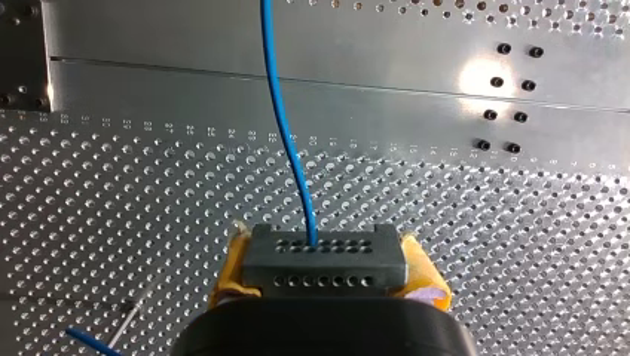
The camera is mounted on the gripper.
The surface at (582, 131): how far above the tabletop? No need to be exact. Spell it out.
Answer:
zero millimetres
